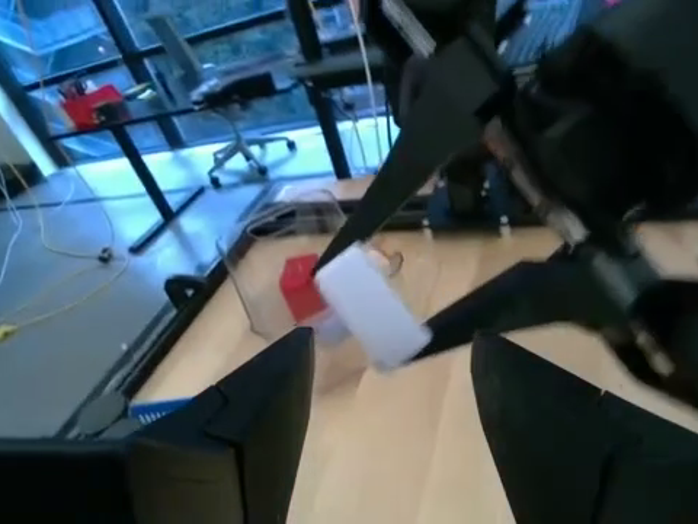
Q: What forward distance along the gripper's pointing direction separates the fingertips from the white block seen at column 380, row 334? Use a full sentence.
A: For the fingertips to be even with the white block seen at column 380, row 334, the arm must advance 32 millimetres.
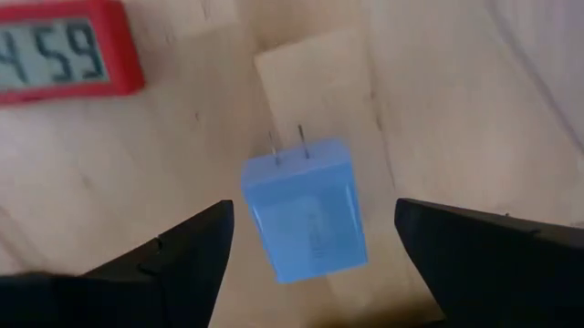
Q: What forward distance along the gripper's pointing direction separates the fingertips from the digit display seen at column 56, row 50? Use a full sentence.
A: For the fingertips to be even with the digit display seen at column 56, row 50, the arm must advance 16 millimetres.
